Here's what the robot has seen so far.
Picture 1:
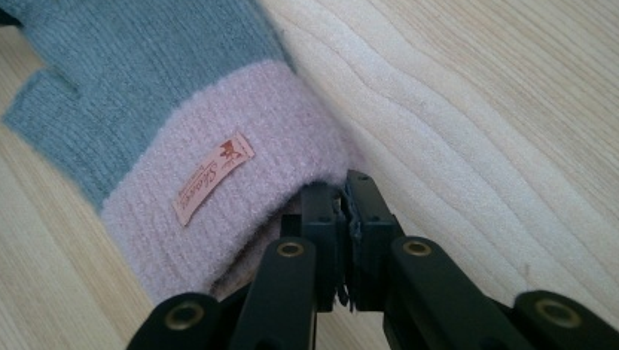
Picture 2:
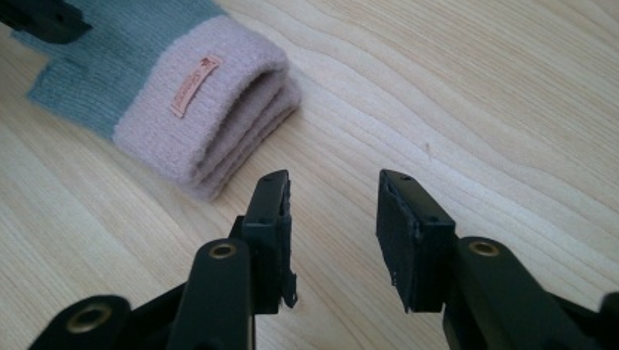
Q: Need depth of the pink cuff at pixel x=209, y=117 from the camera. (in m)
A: approximately 0.136 meters
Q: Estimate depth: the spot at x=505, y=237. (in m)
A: approximately 0.155 meters
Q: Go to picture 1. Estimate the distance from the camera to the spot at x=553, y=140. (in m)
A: approximately 0.130 meters
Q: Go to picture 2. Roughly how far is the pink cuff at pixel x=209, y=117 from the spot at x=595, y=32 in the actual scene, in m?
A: approximately 0.214 meters
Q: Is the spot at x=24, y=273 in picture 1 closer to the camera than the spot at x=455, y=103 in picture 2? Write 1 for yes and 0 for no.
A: 1
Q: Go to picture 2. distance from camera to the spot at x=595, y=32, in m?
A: approximately 0.181 meters
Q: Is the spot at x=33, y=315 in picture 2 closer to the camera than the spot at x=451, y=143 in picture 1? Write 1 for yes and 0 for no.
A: 0
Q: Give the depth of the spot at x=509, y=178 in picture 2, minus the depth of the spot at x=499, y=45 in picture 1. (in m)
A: 0.024 meters
